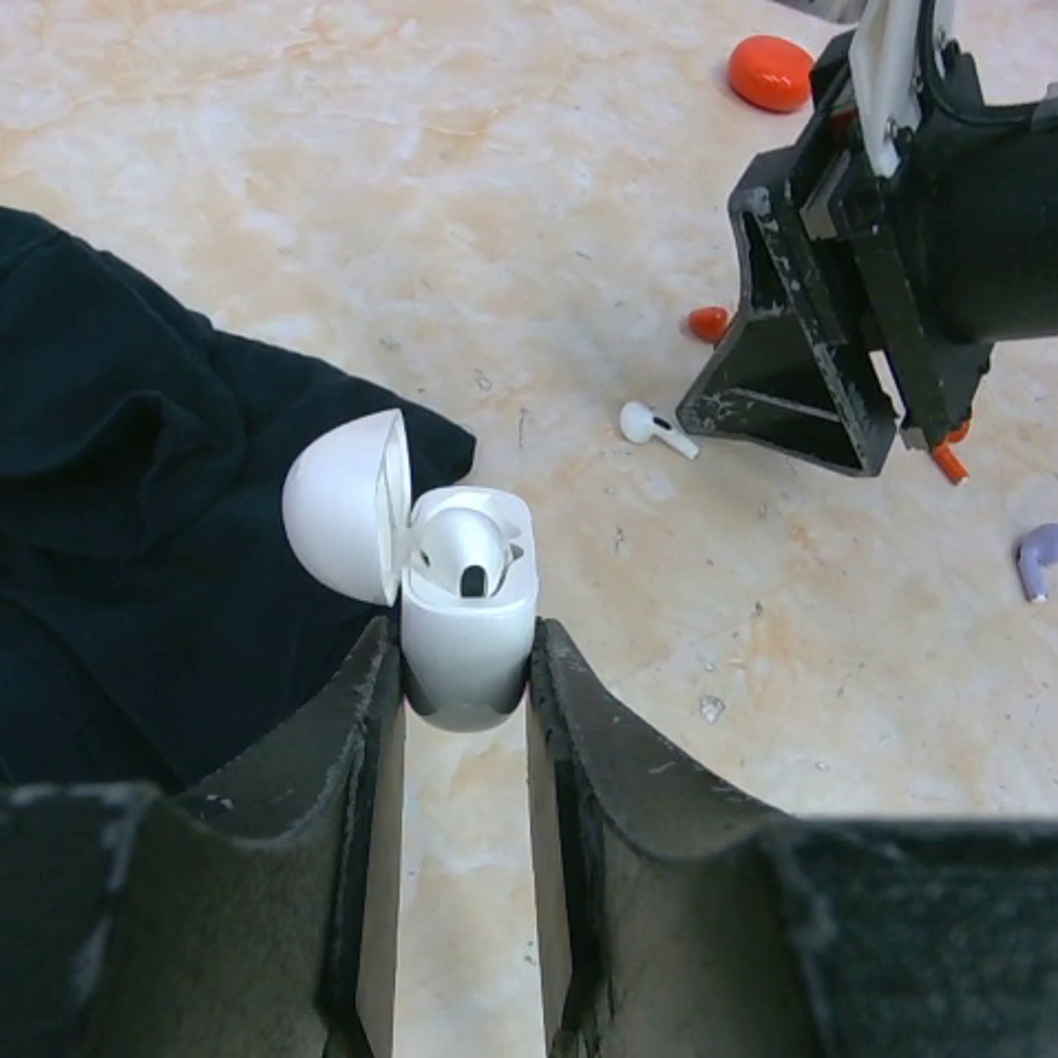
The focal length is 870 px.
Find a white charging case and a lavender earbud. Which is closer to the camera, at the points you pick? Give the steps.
White charging case: pixel (469, 630), depth: about 12.0 cm
Lavender earbud: pixel (1032, 553), depth: about 32.6 cm
Compare the depths: 12.0 < 32.6
Closer to the camera: white charging case
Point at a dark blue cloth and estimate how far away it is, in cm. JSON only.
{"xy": [38, 509], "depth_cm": 22.0}
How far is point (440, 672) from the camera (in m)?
0.124
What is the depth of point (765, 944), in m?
0.038
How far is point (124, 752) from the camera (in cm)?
20.0
